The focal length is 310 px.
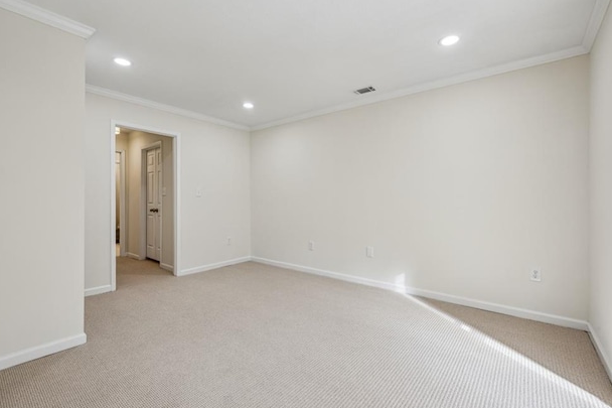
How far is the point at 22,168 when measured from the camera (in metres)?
2.08

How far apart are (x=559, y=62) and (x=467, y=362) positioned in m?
2.70

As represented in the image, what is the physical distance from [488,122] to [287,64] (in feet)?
6.89

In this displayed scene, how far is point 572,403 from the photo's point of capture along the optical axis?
1.72m

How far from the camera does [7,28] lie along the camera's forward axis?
6.63ft

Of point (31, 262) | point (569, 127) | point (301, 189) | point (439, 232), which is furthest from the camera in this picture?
point (301, 189)

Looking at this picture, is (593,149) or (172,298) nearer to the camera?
(593,149)

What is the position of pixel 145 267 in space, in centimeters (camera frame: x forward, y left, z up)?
(502, 265, -105)

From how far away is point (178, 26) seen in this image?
91.4 inches

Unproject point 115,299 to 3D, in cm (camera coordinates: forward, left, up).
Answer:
(343, 215, -108)

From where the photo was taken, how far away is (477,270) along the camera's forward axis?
3.18 metres

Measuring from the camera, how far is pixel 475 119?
3.18m

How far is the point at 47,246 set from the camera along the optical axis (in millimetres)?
2196

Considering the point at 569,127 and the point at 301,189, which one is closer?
the point at 569,127

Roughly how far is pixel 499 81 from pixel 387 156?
4.48 feet

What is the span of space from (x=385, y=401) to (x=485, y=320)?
1667mm

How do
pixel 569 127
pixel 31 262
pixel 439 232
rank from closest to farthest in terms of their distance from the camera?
pixel 31 262 < pixel 569 127 < pixel 439 232

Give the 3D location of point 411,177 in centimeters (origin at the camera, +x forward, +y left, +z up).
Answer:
(365, -125, 31)

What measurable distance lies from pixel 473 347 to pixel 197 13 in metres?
3.21

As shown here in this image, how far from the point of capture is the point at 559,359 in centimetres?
217

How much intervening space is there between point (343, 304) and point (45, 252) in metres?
2.65

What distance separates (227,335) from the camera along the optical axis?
254 cm
